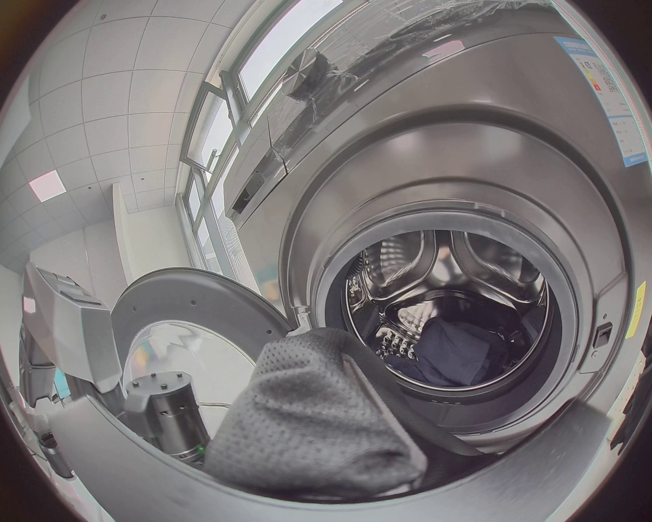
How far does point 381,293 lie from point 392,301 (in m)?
0.040

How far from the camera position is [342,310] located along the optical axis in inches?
11.56

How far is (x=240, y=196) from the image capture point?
0.272 m

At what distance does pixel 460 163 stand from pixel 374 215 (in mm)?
83

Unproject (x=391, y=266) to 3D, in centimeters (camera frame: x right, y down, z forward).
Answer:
(17.8, 1.7, 46.5)

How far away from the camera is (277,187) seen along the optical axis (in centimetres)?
21.4

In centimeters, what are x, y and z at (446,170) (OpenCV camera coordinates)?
(9.0, -6.8, 10.9)

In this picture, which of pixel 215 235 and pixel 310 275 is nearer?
pixel 310 275

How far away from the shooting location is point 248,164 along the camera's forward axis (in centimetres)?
23.2

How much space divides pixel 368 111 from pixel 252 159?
0.586 feet

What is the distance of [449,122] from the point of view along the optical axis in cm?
9.0

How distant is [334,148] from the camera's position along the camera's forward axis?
0.149m

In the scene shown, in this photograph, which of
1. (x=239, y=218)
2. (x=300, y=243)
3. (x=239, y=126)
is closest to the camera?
(x=300, y=243)

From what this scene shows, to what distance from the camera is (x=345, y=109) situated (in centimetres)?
12.7

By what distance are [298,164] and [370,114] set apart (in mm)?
94

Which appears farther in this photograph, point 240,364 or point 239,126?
point 239,126

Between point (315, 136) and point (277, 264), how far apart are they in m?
0.188

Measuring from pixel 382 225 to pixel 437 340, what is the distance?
11.94 inches

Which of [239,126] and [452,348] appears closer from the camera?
[452,348]

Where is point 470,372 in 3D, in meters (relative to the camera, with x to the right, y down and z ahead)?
(0.242, 0.190, 0.213)

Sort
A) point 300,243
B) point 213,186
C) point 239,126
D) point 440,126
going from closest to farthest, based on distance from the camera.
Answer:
point 440,126, point 300,243, point 239,126, point 213,186

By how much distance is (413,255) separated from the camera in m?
0.410

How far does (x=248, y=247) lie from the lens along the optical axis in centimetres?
32.0
